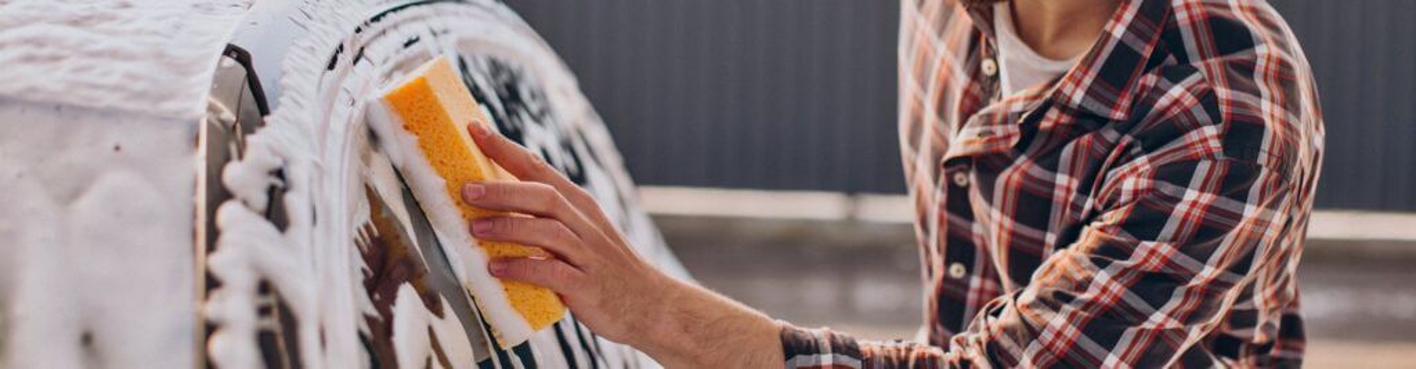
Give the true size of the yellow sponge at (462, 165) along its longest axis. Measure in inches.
6.9 inches
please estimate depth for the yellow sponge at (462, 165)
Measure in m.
1.383 meters
